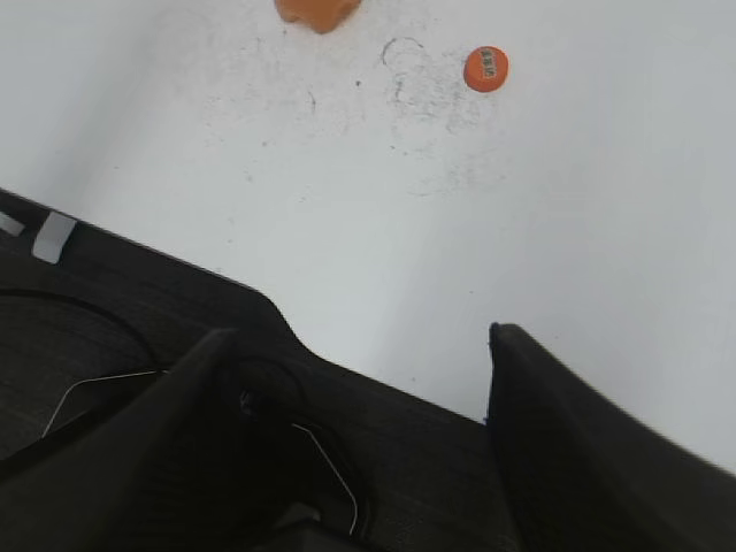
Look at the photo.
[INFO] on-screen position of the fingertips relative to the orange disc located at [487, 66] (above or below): below
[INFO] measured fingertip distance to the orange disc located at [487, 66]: 12.2 inches
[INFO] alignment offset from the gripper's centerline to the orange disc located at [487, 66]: right by 3.4 inches, up by 1.2 inches
